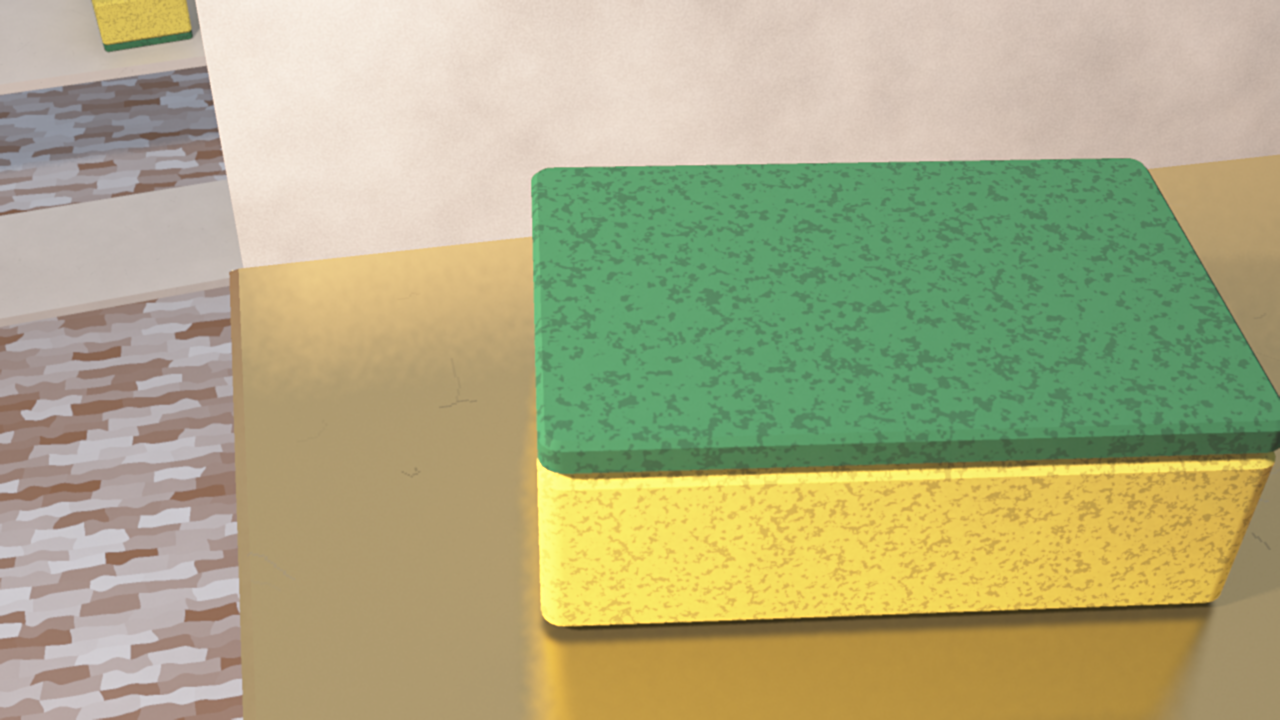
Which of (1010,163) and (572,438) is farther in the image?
(1010,163)

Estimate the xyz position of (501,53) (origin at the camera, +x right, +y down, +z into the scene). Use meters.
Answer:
(-0.041, -0.091, 0.455)

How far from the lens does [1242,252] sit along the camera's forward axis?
29.6cm

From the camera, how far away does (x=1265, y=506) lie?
24.3 cm

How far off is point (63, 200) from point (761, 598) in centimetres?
130.5

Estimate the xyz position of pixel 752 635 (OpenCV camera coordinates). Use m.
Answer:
(0.016, 0.040, 0.221)

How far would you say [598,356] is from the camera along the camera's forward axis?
209 millimetres

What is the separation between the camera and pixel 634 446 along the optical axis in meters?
0.197

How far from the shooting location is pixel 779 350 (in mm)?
211

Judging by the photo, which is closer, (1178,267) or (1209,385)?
(1209,385)

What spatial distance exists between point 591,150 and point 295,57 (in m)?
0.097

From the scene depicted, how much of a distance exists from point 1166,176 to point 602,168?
13.5 centimetres

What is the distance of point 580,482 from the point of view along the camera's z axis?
0.659 ft

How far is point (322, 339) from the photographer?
0.269 metres

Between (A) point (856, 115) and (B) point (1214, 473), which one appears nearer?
(B) point (1214, 473)

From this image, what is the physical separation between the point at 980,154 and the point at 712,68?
0.348 ft

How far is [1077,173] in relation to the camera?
0.247 metres
